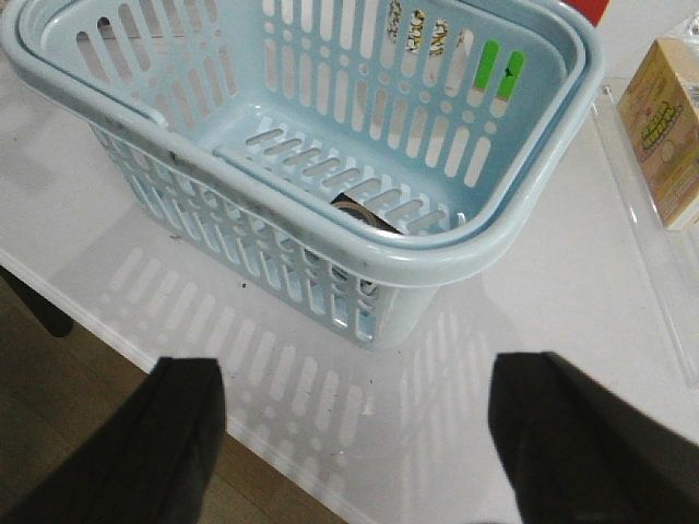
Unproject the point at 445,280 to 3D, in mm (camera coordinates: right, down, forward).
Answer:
(44, 14, 240)

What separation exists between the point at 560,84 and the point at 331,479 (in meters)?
0.29

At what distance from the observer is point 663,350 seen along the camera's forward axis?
41.7 centimetres

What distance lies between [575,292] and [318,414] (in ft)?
0.76

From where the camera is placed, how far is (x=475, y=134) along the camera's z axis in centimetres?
41.7

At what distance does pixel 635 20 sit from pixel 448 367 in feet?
1.70

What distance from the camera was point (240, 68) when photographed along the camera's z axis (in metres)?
0.49

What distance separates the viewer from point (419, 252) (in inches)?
9.14

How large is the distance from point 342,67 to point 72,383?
41.52 inches

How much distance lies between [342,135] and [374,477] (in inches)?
11.68

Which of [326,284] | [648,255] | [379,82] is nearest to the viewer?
[326,284]

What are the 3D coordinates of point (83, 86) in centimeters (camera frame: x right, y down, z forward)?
(-13.6, -8.4, 28.1)

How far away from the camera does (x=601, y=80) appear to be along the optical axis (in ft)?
1.00

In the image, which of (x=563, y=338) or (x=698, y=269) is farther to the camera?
(x=698, y=269)

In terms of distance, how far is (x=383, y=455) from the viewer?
366 millimetres

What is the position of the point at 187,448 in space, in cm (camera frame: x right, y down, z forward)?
(-2.5, 3.1, 8.5)

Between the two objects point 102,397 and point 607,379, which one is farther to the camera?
point 102,397

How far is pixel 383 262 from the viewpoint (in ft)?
0.76

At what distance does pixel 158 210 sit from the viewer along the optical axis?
0.42 metres

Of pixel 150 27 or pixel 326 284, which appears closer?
pixel 326 284

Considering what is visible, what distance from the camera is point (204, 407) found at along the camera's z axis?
96mm

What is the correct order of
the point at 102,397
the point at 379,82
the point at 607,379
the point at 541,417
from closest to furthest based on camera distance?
the point at 541,417 → the point at 607,379 → the point at 379,82 → the point at 102,397

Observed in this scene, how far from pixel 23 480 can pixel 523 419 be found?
1268 mm
